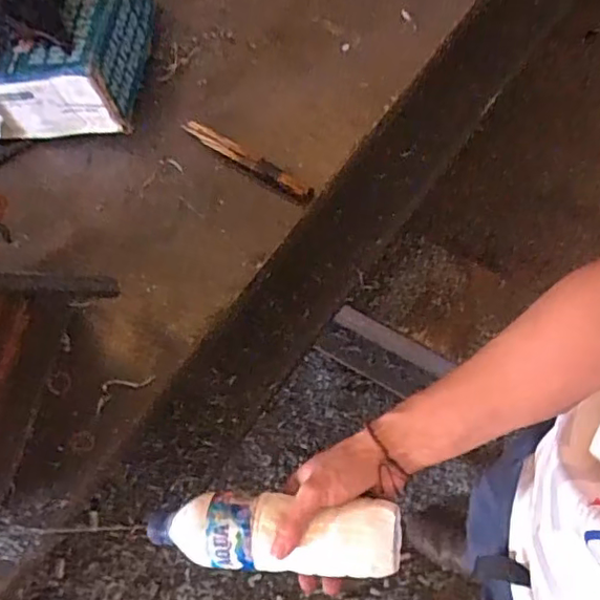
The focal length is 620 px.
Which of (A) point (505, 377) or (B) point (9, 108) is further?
(B) point (9, 108)

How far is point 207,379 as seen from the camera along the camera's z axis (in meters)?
1.079

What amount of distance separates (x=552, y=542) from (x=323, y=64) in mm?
700

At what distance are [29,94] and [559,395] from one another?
0.696 meters

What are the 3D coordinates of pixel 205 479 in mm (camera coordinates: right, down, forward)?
(-161, 311, 1039)

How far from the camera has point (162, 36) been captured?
905 mm

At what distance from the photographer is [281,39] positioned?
871 millimetres

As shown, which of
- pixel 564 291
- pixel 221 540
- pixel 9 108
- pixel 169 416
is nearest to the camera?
pixel 564 291

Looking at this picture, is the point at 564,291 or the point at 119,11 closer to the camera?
the point at 564,291

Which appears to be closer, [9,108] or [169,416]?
[9,108]

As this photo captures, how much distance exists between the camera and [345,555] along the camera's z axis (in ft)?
1.626

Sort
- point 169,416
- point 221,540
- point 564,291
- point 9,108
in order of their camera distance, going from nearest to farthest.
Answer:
point 564,291 → point 221,540 → point 9,108 → point 169,416

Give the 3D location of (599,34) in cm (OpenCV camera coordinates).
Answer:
(49.0, -42.7, 103.9)

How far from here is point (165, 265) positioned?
77.2cm

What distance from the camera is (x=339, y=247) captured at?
1178mm

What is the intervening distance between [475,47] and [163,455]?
812mm

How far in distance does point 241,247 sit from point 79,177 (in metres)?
0.256

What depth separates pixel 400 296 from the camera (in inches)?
44.20

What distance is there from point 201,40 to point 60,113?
0.227 meters

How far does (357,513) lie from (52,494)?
0.372 meters

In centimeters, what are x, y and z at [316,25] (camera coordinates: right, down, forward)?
(2.4, -36.4, 87.2)

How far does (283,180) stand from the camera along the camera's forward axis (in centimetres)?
78.9

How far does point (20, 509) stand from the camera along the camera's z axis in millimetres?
670
